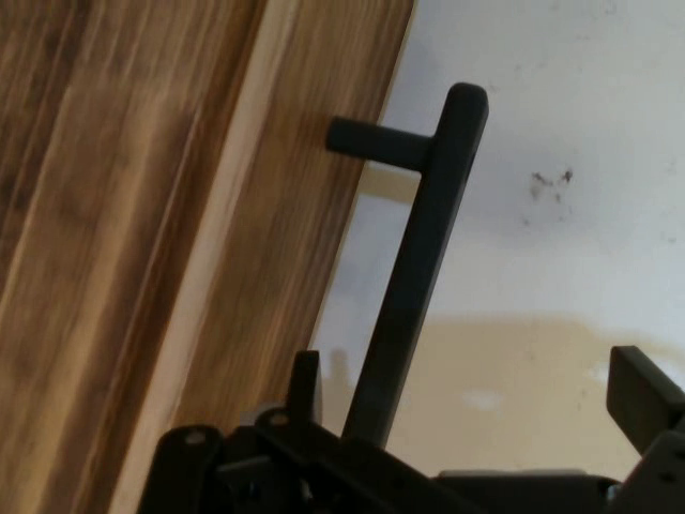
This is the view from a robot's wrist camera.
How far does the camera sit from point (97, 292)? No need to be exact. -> 192 millimeters
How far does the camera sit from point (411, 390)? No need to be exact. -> 298 millimeters
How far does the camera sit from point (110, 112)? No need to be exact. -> 192 millimeters
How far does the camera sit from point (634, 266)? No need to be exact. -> 275 millimeters
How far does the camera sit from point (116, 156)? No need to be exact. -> 191 millimeters
